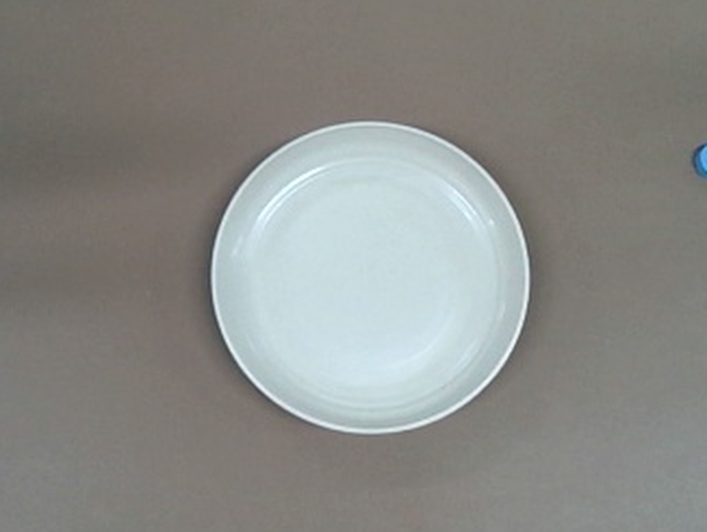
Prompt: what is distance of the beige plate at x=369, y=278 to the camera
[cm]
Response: 54.2cm

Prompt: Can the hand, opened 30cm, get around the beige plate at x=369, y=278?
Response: yes

